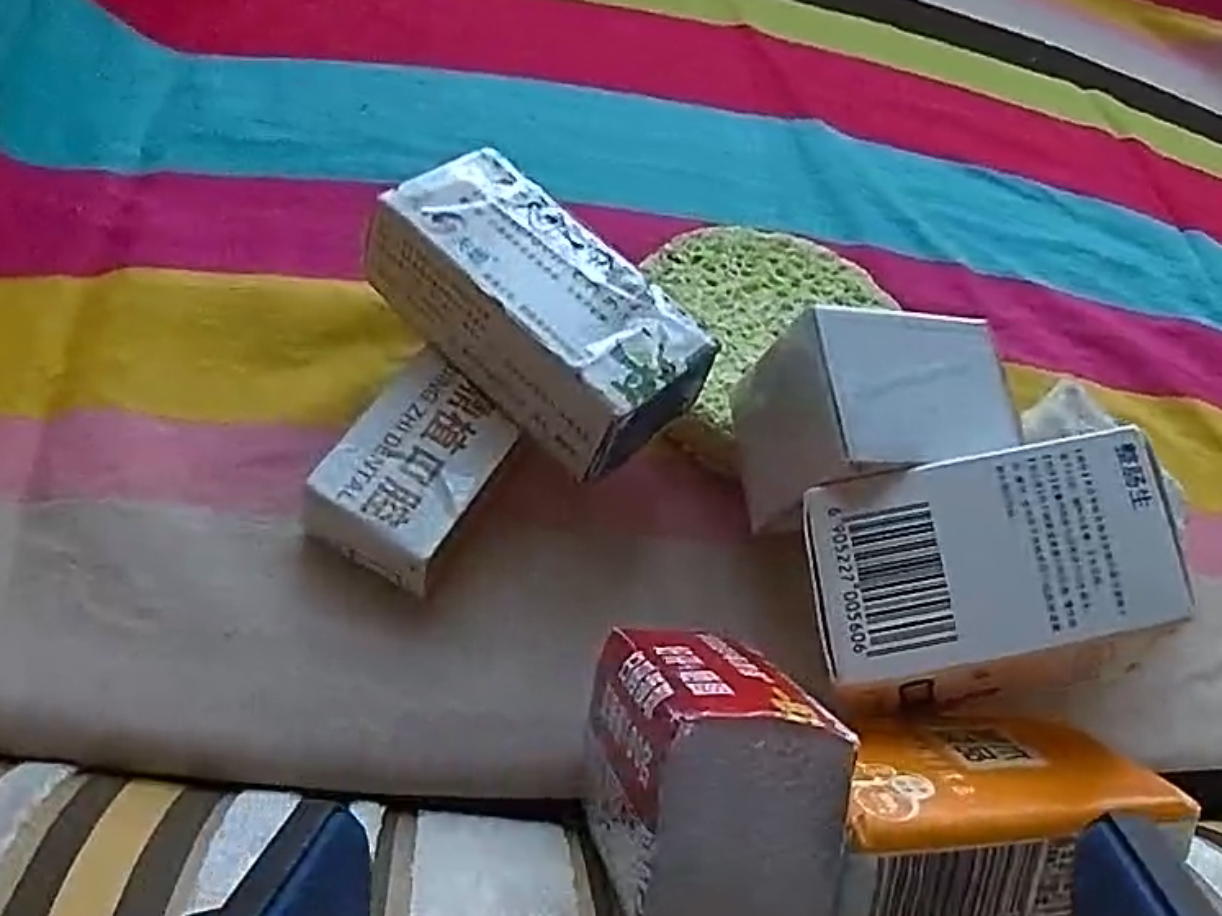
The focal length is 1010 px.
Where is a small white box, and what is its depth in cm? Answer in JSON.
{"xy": [858, 391], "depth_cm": 18.4}
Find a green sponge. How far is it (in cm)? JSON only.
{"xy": [748, 280], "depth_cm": 25.1}
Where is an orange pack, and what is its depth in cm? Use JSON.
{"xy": [965, 820], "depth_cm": 15.2}
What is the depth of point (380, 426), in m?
0.193
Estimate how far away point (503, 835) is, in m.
0.174
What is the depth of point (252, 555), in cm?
18.6
